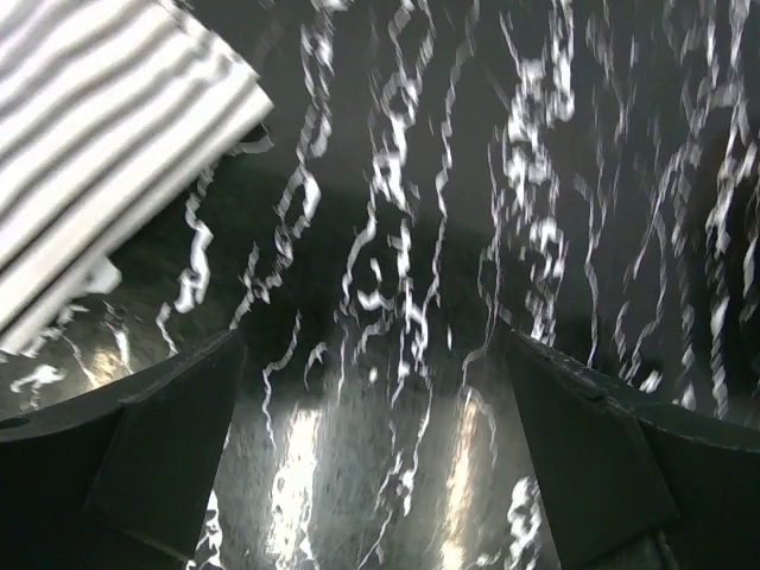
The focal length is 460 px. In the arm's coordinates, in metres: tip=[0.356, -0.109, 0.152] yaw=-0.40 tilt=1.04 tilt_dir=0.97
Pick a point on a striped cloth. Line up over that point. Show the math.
Striped cloth: at (122, 95)
Where the gripper would land: (300, 351)
Offset right in the picture: about -0.102 m
Offset up in the picture: about 0.129 m
Picture right, in the arm's axes = (cos(yaw), sin(yaw)) = (cos(-0.40), sin(-0.40)) = (0.921, -0.389)
Picture up, in the arm's axes = (-sin(yaw), cos(yaw)) = (0.389, 0.921)
Move = offset right * picture right + offset up * picture up = -0.102 * (0.921, -0.389) + 0.129 * (0.389, 0.921) = (-0.044, 0.158) m
New position = tip + move = (0.356, -0.109) + (-0.044, 0.158) = (0.312, 0.049) m
Distance to move = sqrt((-0.044)^2 + 0.158^2) = 0.164 m
Lined up already (within 0.02 m)? 0.164 >= 0.02, so no
